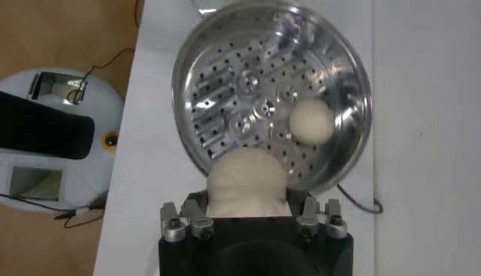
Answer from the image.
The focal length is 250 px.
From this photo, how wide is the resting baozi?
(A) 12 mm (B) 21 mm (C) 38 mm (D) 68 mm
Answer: D
